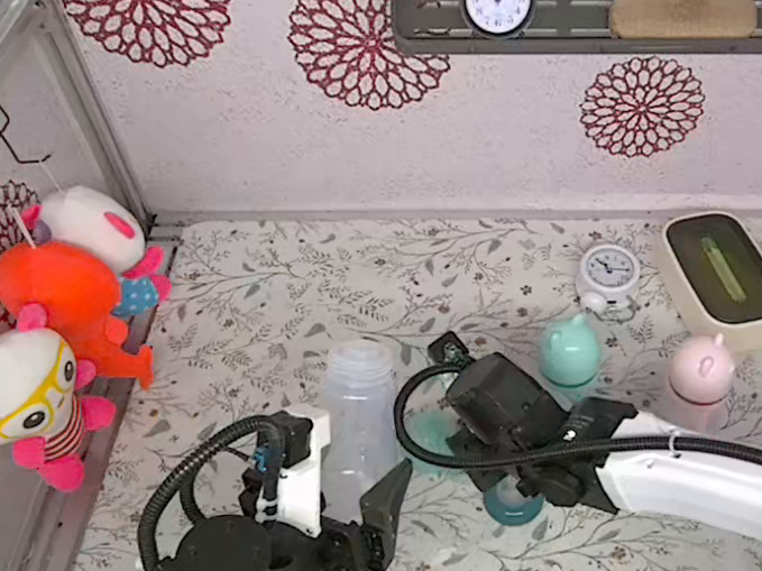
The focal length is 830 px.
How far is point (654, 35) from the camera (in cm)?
91.3
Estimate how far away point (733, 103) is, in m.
1.15
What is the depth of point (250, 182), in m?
1.24
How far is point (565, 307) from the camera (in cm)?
113.7
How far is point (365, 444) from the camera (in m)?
0.70
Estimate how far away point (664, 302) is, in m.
1.14
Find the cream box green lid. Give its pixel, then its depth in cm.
(719, 282), 108.2 cm
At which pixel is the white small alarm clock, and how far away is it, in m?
(611, 272), 1.135 m
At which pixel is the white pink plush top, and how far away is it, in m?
(82, 217), 0.955 m
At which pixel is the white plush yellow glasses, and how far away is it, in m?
(19, 387), 0.808 m
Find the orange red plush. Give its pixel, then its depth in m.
(65, 281), 0.905 m
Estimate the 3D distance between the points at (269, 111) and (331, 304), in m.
0.28
